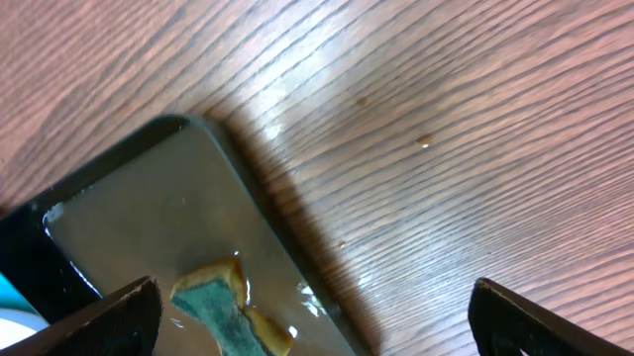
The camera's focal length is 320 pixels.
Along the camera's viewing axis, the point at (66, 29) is 8.0 inches out.
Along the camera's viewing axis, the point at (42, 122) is 8.8 inches out.
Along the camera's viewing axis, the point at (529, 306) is 2.9 inches out.
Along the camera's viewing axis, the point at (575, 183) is 8.1 inches out.
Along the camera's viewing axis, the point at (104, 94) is 8.4 inches out.
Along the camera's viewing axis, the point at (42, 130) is 8.9 inches out.
